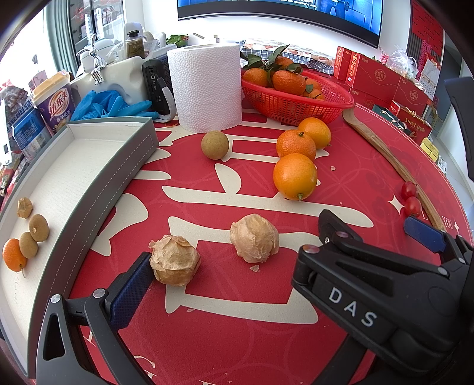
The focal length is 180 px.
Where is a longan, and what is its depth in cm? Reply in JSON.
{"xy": [215, 145], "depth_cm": 15.3}
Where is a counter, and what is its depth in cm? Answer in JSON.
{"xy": [225, 326], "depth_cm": 8.9}
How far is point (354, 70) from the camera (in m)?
0.799
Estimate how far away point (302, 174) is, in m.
0.121
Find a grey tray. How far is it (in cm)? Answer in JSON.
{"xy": [124, 166], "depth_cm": 13.5}
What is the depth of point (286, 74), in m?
0.166
